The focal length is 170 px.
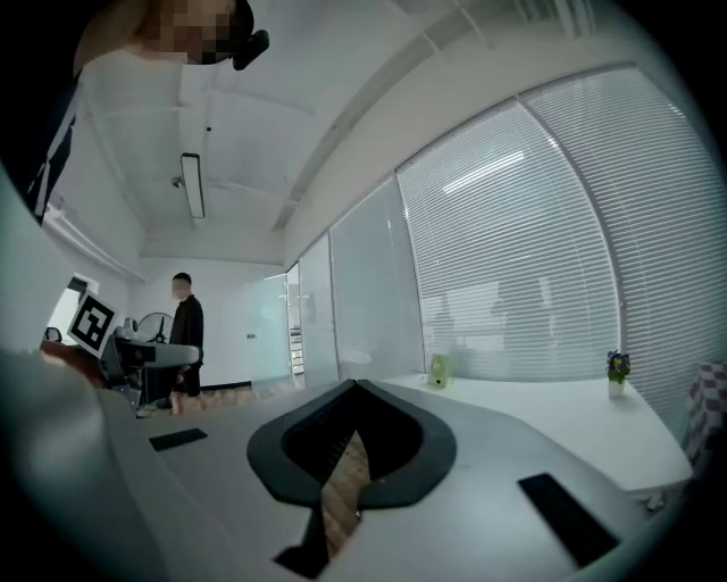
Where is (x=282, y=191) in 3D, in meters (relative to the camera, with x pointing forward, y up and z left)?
(2.213, 1.532, 1.218)

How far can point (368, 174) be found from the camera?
4.341 feet

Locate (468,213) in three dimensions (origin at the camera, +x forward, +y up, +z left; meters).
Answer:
(0.771, 0.423, -0.550)

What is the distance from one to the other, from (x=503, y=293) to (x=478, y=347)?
285 mm

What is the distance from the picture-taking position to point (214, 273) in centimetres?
236.3

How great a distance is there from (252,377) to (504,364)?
3.258 meters

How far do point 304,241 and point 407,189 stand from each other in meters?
1.618

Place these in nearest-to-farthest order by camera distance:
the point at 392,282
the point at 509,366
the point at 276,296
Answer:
the point at 509,366 → the point at 392,282 → the point at 276,296

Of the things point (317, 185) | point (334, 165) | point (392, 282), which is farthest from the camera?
point (317, 185)

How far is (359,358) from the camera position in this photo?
142.2 centimetres

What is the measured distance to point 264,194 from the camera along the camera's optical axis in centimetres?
218.0

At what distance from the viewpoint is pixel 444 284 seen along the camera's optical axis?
0.892 meters

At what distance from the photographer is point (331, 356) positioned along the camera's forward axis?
1.761 meters

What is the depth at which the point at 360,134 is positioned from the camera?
1.398m

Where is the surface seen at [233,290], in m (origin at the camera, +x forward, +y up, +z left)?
(2.497, 0.056, 2.196)

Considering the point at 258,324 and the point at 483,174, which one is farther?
the point at 258,324

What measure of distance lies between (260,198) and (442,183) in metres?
2.611

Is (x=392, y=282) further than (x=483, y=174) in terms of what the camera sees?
Yes

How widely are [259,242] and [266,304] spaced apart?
3.803 ft

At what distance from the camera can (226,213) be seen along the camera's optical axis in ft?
7.581

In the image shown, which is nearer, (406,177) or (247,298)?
(406,177)

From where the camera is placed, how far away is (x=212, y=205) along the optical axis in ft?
6.744

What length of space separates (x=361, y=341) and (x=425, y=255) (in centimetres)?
85.4
